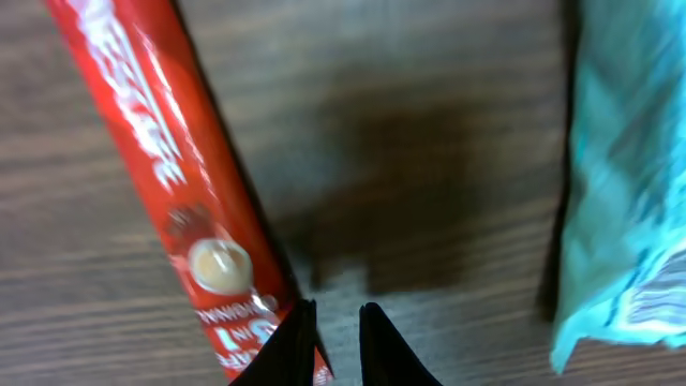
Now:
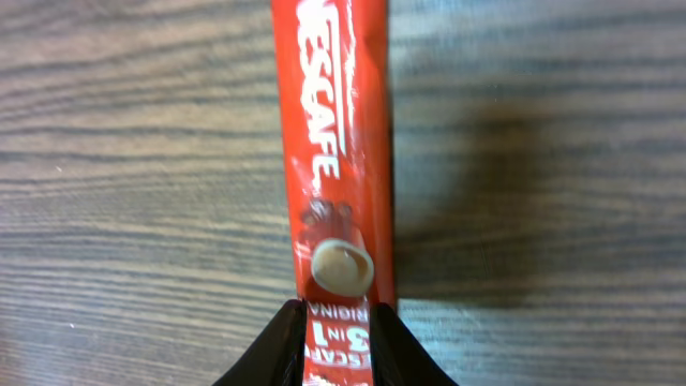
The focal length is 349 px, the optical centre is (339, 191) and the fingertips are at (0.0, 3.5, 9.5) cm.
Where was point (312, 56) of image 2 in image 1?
[113, 68]
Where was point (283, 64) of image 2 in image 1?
[90, 82]
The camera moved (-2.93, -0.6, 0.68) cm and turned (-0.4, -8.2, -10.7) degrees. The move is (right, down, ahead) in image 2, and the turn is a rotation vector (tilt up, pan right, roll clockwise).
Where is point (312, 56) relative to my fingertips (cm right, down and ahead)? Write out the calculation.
In image 1: (113, 68)
Lens distortion: small
Corrected for the turn = (113, 68) rotated by (0.4, 8.2, 10.7) degrees = (202, 42)
Parallax in x = 202 - 312 = -110 px
Pixels from centre = 202 - 339 = -137 px
Depth = (focal length * move right - pixels from centre * move ahead) / parallax = (349 * (-2.93) - (-137) * 0.68) / (-110) = (-1022.57 - (-93.16)) / (-110) = -929.41 / (-110) = 8.4 cm
Right of the camera = (x - centre x) * depth / focal length = (312 - 339) * 8.4 / 349 = -0.6 cm
Down from the camera = (y - centre y) * depth / focal length = (56 - 191) * 8.4 / 349 = -3.2 cm
From the fingertips = (right, down, depth) - fingertips = (-0.6, -3.2, 8.4) - (0.0, 3.5, 9.5) = (-0.6, -6.7, -1.1) cm
Between the fingers? no
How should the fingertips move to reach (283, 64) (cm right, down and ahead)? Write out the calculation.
In image 1: (90, 82)
Lens distortion: small
Corrected for the turn = (90, 82) rotated by (0.4, 8.2, 10.7) degrees = (180, 52)
Parallax in x = 180 - 283 = -103 px
Pixels from centre = 180 - 339 = -159 px
Depth = (focal length * move right - pixels from centre * move ahead) / parallax = (349 * (-2.93) - (-159) * 0.68) / (-103) = (-1022.57 - (-108.12)) / (-103) = -914.45 / (-103) = 8.9 cm
Right of the camera = (x - centre x) * depth / focal length = (283 - 339) * 8.9 / 349 = -1.4 cm
Down from the camera = (y - centre y) * depth / focal length = (64 - 191) * 8.9 / 349 = -3.2 cm
From the fingertips = (right, down, depth) - fingertips = (-1.4, -3.2, 8.9) - (0.0, 3.5, 9.5) = (-1.4, -6.7, -0.6) cm
Between the fingers? no
